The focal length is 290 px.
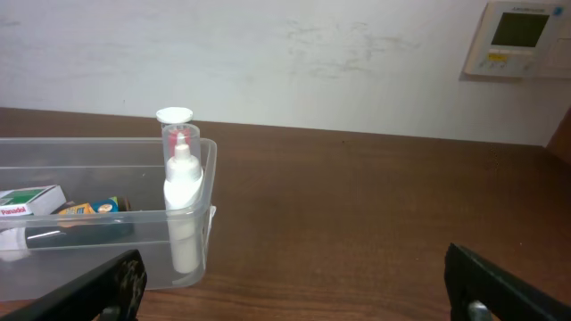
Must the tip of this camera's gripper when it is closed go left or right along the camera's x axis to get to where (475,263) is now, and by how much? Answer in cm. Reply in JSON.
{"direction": "right", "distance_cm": 5.1}

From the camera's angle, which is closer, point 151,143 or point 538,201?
point 151,143

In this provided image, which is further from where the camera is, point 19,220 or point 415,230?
point 415,230

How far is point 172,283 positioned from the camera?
26.7 centimetres

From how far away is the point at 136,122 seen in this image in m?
0.599

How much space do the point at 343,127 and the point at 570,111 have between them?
44.2 centimetres

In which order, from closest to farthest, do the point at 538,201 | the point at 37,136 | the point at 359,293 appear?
the point at 359,293 < the point at 538,201 < the point at 37,136

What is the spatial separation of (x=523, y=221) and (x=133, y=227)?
480 millimetres

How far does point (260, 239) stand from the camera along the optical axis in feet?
1.102

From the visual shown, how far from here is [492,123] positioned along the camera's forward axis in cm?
59.2

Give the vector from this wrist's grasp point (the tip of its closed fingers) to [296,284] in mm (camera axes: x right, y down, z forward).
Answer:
(14, 89, 191)

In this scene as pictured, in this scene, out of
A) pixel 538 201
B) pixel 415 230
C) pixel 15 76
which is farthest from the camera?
pixel 15 76

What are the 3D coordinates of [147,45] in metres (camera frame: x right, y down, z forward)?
(-0.260, -0.220, 0.552)

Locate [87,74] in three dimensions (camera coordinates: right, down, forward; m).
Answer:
(-0.395, -0.173, 0.581)

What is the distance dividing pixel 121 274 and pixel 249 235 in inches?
10.66

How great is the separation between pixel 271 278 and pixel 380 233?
151mm

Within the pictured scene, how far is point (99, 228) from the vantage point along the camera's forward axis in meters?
0.218

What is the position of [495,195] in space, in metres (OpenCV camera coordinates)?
(0.330, 0.056, 0.445)

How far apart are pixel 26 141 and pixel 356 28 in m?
0.504

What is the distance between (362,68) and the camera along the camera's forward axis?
554 millimetres

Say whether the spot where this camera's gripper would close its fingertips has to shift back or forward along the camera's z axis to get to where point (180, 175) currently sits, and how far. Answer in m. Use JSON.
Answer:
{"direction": "forward", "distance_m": 0.147}

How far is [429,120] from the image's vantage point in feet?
1.962

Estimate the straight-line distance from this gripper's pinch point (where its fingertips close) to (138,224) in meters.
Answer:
0.168

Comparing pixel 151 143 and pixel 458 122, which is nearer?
pixel 151 143

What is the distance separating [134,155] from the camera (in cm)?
30.7

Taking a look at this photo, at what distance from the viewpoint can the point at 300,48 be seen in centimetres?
54.7

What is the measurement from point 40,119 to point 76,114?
61mm
